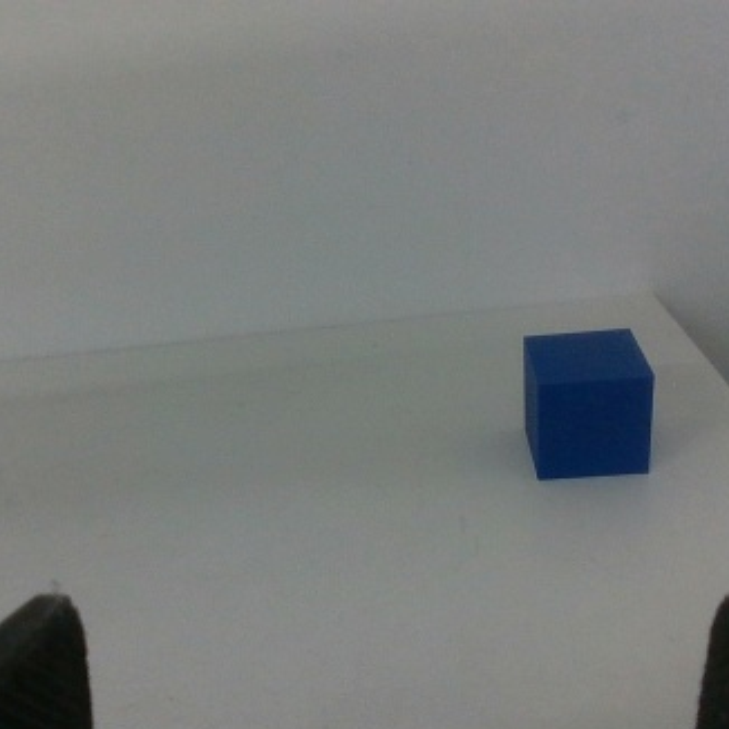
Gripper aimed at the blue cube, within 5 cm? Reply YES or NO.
NO.
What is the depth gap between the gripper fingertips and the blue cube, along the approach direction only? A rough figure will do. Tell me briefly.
About 32 cm, forward only.
